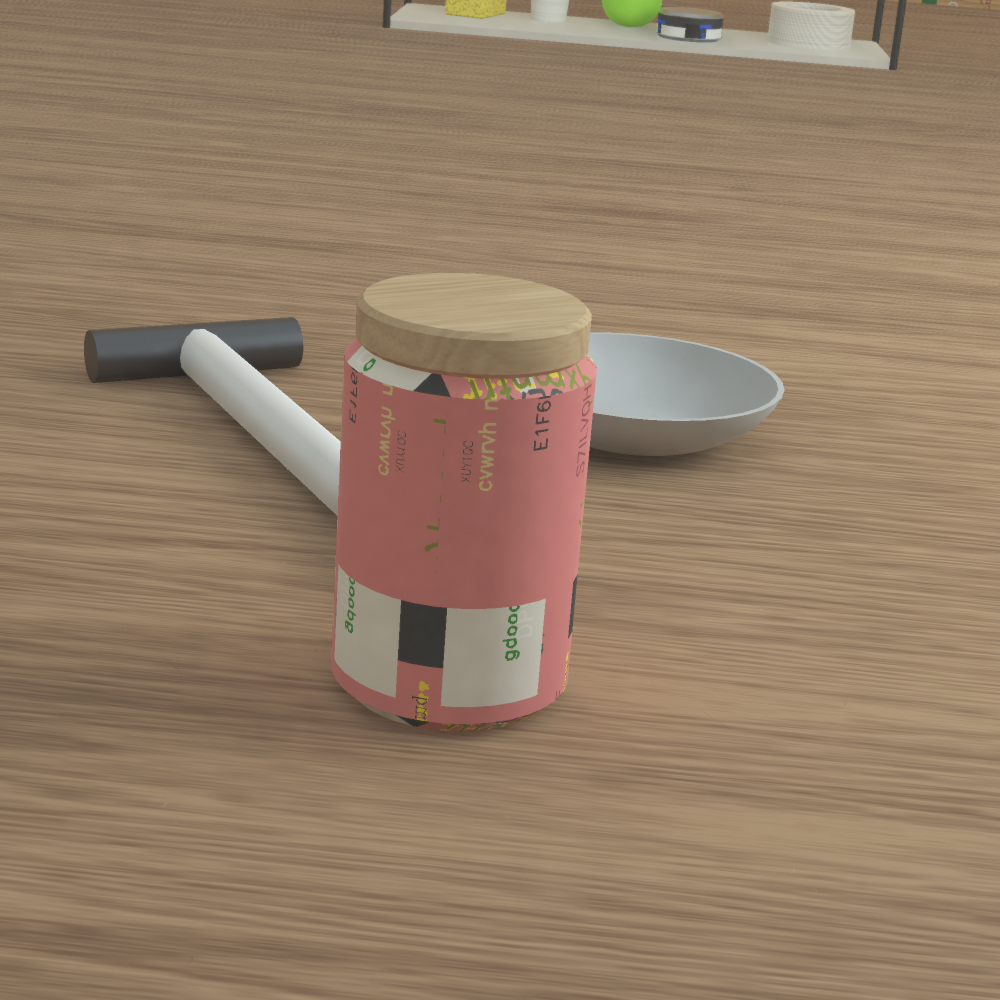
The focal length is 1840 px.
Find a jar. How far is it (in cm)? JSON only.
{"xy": [461, 498], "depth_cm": 58.4}
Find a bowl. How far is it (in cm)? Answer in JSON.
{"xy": [674, 393], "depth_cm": 96.1}
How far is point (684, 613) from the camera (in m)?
0.724
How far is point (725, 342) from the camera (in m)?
1.094
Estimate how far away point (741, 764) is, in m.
0.613
